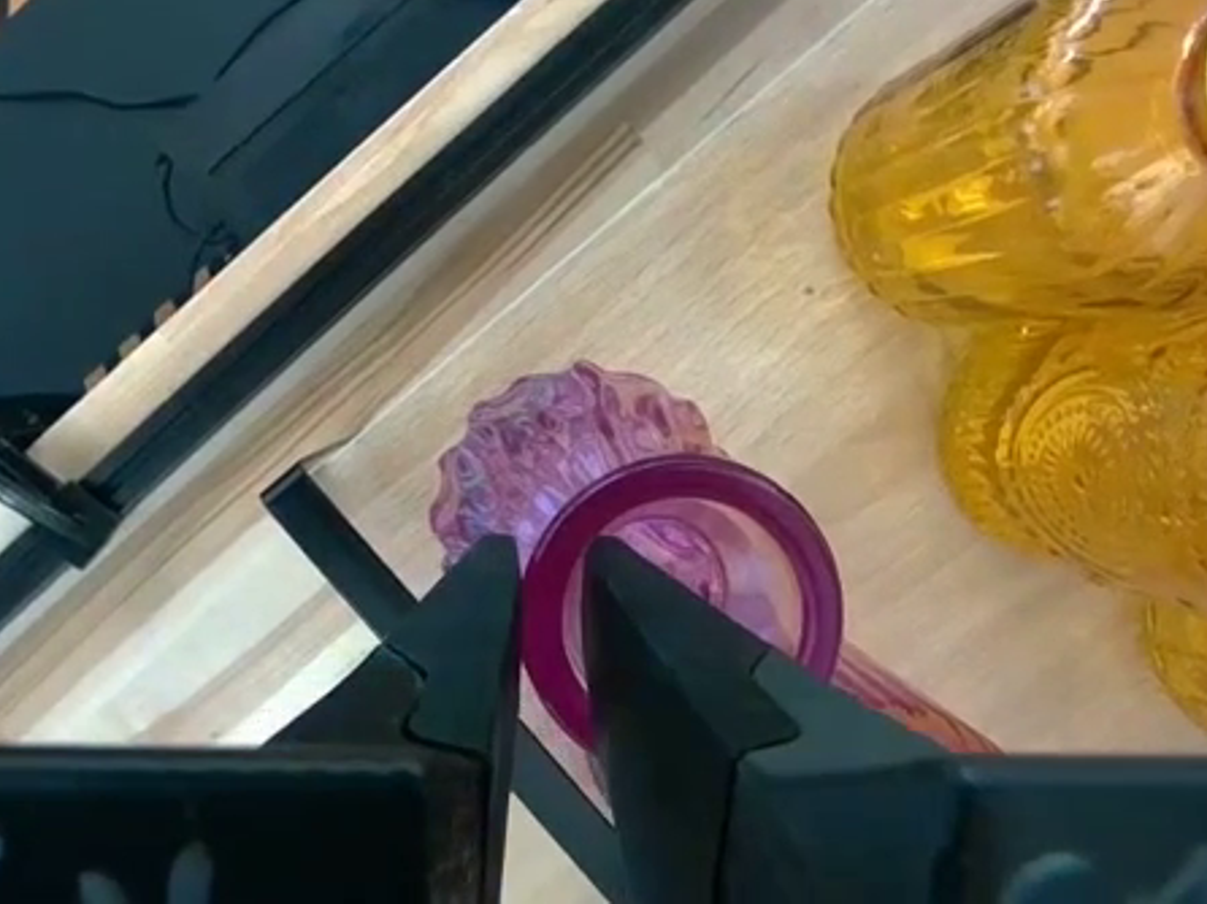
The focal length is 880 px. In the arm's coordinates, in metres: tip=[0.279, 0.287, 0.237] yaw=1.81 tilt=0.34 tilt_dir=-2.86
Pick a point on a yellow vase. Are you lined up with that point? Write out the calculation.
Yellow vase: pixel (1089, 169)
Spot straight below the gripper: (515, 467)
Gap right in the picture ≈ 0.084 m
Gap up in the picture ≈ 0.059 m
Picture right, in the arm's axes = (cos(yaw), sin(yaw)) = (cos(1.81), sin(1.81)) = (-0.237, 0.972)
Picture up, in the arm's axes = (-sin(yaw), cos(yaw)) = (-0.972, -0.237)
Move = gap right × picture right + gap up × picture up = 0.084 × (-0.237, 0.972) + 0.059 × (-0.972, -0.237) = (-0.077, 0.068) m
Goal = tip + move = (0.279, 0.287) + (-0.077, 0.068) = (0.202, 0.355) m
Length of the move = √((-0.077)² + 0.068²) = 0.103 m
Lined up (within 0.02 m)? 0.103 ≥ 0.02, so no
